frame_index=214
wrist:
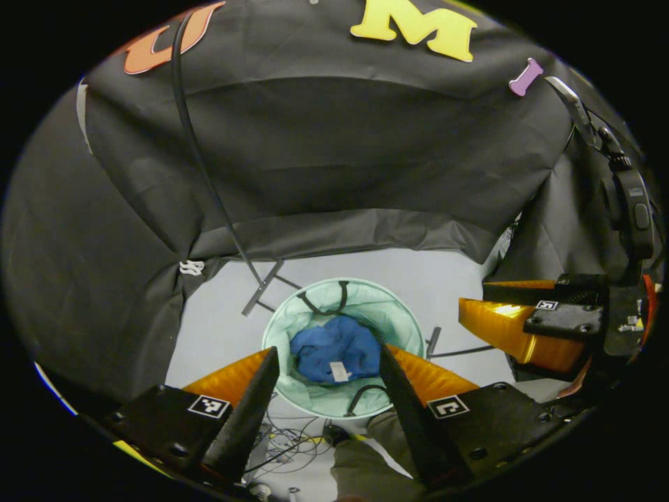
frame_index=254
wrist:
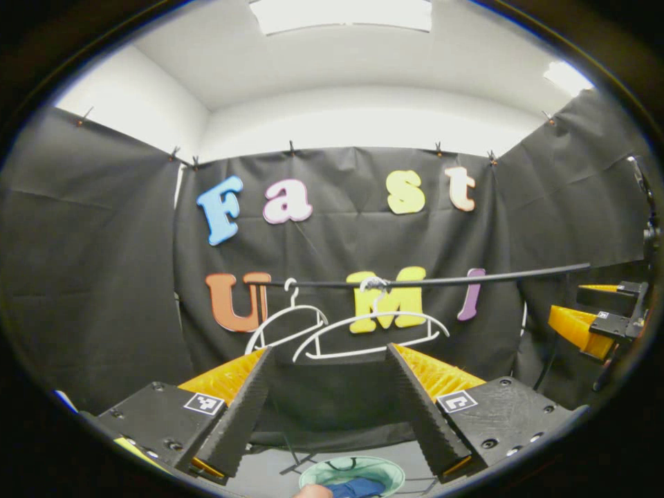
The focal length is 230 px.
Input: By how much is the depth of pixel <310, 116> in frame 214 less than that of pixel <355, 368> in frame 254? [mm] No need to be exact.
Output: 328
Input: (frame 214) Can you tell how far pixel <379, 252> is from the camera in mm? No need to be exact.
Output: 1044
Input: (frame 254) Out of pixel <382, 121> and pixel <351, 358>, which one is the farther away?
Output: pixel <382, 121>
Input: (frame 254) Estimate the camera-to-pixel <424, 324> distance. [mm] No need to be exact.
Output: 845
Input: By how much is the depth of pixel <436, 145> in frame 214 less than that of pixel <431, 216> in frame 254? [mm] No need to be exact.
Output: 362
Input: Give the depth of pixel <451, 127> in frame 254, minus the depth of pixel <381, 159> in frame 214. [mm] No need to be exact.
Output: 906
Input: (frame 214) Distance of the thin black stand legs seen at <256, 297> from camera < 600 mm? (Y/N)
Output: N
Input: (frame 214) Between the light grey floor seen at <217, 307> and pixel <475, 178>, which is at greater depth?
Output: light grey floor seen at <217, 307>
